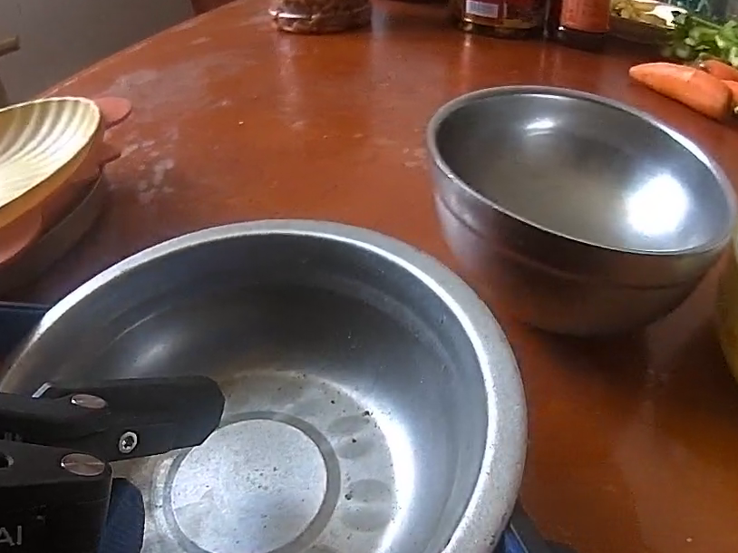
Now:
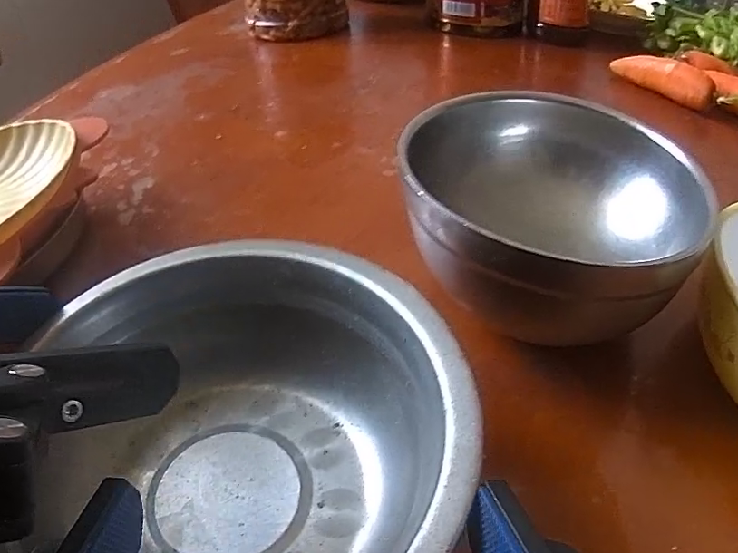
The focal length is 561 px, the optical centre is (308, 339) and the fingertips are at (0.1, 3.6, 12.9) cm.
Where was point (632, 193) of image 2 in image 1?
[654, 189]
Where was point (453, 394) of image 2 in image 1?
[495, 378]
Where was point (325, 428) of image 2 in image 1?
[353, 416]
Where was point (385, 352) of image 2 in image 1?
[419, 335]
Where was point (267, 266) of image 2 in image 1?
[297, 246]
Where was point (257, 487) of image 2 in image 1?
[281, 476]
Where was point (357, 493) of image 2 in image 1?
[387, 484]
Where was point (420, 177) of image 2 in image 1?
[449, 162]
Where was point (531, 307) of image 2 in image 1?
[552, 295]
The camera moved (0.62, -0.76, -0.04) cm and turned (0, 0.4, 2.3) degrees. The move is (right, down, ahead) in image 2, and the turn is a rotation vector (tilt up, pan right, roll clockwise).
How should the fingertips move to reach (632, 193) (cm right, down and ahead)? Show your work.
In image 1: (654, 189)
Lens distortion: too large to triangulate
Estimated depth ~ 18.9 cm
Right of the camera ~ 12.8 cm
Down from the camera ~ -5.7 cm
Offset = (right, down, depth) - fingertips = (12.8, -5.7, 18.9) - (0.1, 3.6, 12.9) = (12.7, -9.3, 6.0) cm
Between the fingers? no
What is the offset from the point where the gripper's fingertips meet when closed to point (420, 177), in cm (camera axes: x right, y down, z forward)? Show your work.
In image 1: (449, 162)
Lens distortion: too large to triangulate
Estimated depth ~ 19.1 cm
Right of the camera ~ 4.0 cm
Down from the camera ~ -5.8 cm
Offset = (right, down, depth) - fingertips = (4.0, -5.8, 19.1) - (0.1, 3.6, 12.9) = (3.9, -9.4, 6.2) cm
Between the fingers? no
